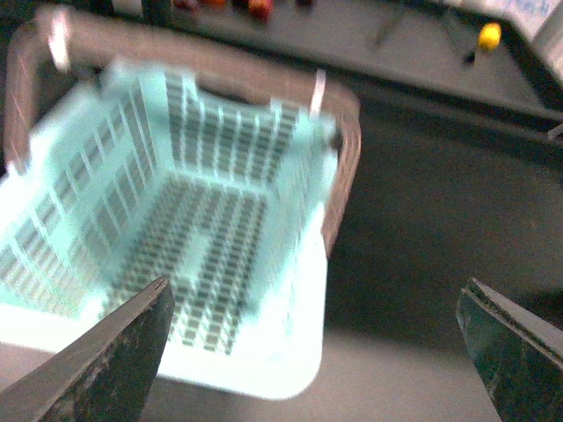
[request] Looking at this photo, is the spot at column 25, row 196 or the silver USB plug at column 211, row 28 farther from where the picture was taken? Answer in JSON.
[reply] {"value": null}
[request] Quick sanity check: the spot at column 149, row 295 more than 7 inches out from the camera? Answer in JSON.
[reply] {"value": false}
